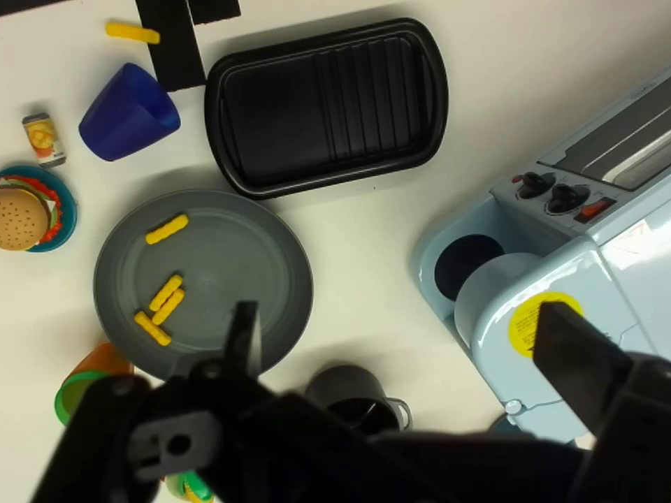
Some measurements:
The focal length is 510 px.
Operator: At which pixel can you see a yellow sticker, and how far away, in cm?
Robot: (x=521, y=328), 45.3 centimetres
Operator: From this vantage point, how far off is the oven @ (x=651, y=265)?
Robot: About 45.5 centimetres.
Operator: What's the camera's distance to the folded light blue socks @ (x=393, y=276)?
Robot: Not in frame.
Operator: Locate the small pale round knob with one point.
Robot: (x=514, y=406)
